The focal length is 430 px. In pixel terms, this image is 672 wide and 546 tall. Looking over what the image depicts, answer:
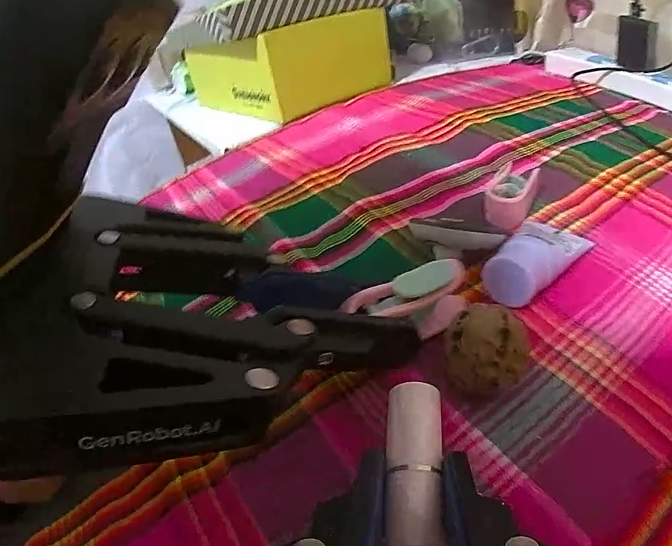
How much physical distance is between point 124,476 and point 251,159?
0.270 m

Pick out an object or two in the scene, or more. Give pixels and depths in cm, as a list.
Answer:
- yellow box (299, 68): 38.9 cm
- pink tube (414, 447): 10.9 cm

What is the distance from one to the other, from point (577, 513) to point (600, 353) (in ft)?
0.215

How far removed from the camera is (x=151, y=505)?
0.443 feet

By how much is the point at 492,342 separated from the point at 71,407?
0.117m

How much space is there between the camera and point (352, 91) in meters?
0.432

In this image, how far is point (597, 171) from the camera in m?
0.241

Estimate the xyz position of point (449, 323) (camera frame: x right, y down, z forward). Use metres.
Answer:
(0.042, 0.018, 0.156)

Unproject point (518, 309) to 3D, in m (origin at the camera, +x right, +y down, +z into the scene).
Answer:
(0.074, 0.013, 0.166)

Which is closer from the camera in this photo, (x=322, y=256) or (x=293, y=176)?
(x=322, y=256)

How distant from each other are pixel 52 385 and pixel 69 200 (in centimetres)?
5.8

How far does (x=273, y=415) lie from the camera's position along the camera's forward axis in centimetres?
9.9

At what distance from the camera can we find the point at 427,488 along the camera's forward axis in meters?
0.100

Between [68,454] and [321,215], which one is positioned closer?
[68,454]

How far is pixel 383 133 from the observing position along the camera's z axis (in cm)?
33.1

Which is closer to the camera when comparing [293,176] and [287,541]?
[287,541]

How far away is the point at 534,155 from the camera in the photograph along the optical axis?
268mm

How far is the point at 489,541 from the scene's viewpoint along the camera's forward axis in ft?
0.227
